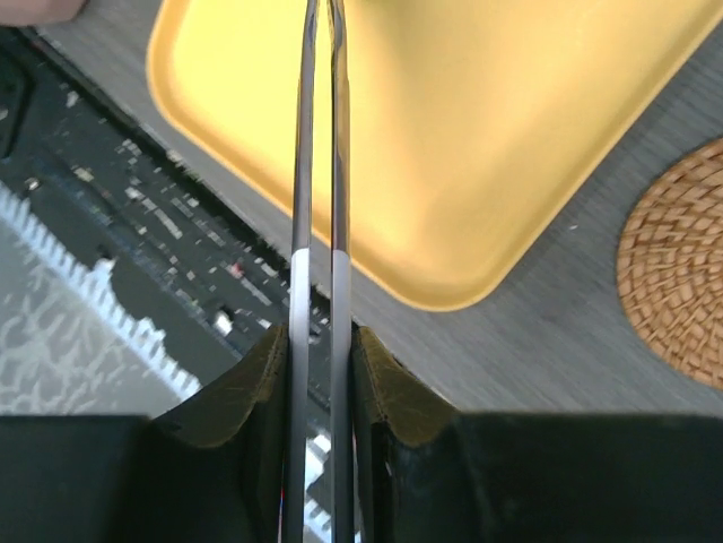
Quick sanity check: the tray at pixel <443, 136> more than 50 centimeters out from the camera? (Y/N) N
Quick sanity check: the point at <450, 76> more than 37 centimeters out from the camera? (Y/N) N
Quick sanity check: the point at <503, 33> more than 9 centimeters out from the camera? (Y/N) Y
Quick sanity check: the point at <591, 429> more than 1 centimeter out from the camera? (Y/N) Y
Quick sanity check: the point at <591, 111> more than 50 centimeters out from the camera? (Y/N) N
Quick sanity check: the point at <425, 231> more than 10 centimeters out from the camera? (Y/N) Y
